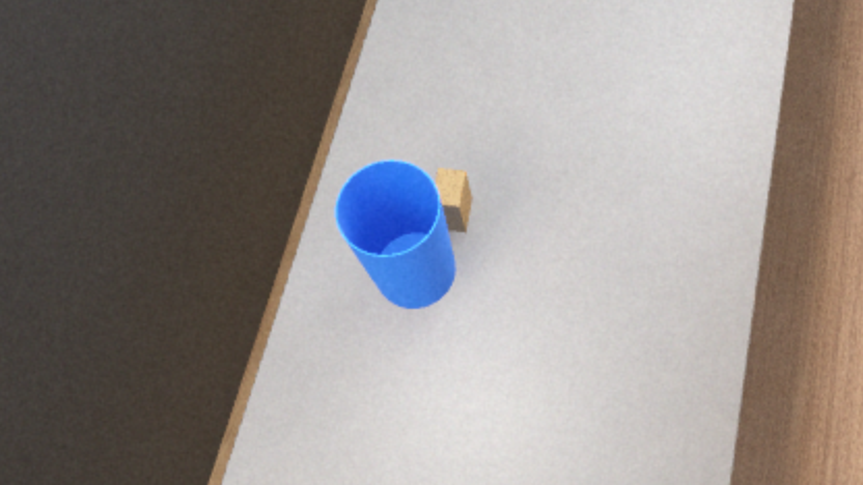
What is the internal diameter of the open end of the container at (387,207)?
4.2 inches.
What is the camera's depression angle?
67 deg.
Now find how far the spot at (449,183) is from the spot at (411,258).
6.2 inches.
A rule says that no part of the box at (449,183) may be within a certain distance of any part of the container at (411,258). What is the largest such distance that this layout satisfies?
0.3 inches.
